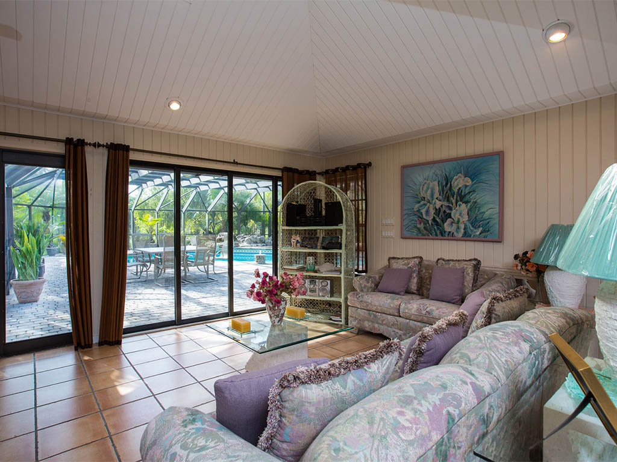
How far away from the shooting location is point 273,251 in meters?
5.48

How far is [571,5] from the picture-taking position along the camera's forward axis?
8.27 ft

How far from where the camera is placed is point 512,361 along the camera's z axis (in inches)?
50.4

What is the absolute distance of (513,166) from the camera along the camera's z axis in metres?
3.89

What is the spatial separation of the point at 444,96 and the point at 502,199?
1.32m

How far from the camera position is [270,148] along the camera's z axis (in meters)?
5.40

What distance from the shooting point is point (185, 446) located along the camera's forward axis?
104 cm

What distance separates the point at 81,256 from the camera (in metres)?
3.74

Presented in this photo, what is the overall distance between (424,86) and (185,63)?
2469 mm

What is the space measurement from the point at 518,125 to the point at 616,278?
3479 millimetres

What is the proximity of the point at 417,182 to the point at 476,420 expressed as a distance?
397 centimetres

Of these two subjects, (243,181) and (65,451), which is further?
(243,181)

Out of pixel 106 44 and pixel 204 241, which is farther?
pixel 204 241

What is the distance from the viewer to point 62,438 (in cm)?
225

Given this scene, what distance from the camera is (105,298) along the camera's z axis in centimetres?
392

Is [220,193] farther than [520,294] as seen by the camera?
Yes

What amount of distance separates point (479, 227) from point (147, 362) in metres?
3.90

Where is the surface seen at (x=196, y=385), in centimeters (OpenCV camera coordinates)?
(-94, 131, 295)

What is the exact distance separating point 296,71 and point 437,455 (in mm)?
3911

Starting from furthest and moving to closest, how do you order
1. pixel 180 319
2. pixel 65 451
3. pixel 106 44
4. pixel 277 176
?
1. pixel 277 176
2. pixel 180 319
3. pixel 106 44
4. pixel 65 451

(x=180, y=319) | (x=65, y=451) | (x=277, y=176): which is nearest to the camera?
(x=65, y=451)

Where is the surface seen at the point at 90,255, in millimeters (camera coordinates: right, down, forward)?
(-2409, 269, 3863)

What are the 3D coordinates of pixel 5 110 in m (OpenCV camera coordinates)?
(-2.98, -1.19, 3.44)
